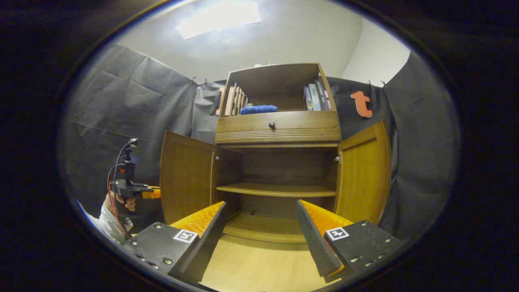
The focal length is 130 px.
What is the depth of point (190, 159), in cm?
46.3
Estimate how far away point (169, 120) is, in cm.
76.6
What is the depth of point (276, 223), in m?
0.717
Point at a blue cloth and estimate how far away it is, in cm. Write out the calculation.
Location: (258, 108)
Edges: (240, 111), (277, 107)
Size in the image = √((277 − 240)² + (111 − 107)²) = 37 px
Actual size ≈ 19.2 cm
Distance from the camera = focal length × actual size ÷ size in the image = 130 × 19.2 ÷ 37 = 67.5 cm
